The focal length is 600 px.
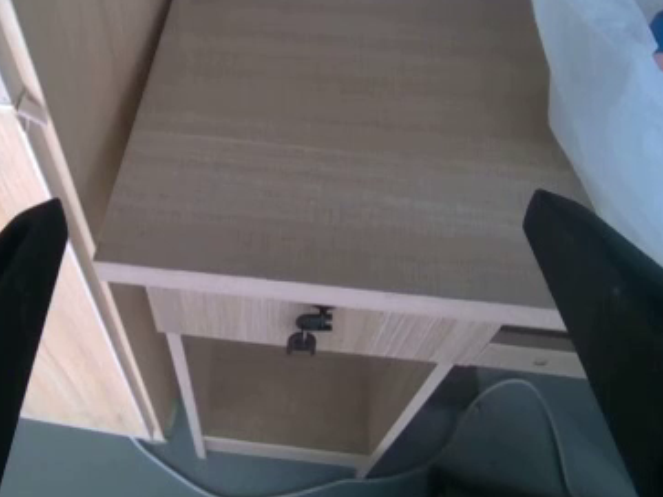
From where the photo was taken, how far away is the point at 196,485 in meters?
1.007

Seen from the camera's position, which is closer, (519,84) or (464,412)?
(519,84)

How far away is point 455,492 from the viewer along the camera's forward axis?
1079 millimetres

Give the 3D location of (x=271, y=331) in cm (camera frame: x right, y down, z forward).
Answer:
(-5.3, 7.3, 52.9)

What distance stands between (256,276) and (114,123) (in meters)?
0.202

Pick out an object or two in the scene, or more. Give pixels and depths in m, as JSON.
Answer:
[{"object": "drawer lock", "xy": [305, 331], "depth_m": 0.483}]

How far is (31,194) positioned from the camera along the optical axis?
42.4 cm

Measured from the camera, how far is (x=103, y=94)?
1.550ft

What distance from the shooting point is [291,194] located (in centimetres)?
48.0

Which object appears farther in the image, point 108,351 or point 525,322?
point 108,351

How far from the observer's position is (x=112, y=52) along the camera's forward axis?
1.570 feet

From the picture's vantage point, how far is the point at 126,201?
1.482 ft

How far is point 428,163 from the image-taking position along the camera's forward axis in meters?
0.518

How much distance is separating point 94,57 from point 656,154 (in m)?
0.385

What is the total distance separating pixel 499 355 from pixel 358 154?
220mm

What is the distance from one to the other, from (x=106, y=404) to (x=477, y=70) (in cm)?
64.9

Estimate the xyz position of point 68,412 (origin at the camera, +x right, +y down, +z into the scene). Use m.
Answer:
(-0.411, 0.258, 0.902)

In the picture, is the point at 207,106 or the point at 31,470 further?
the point at 31,470
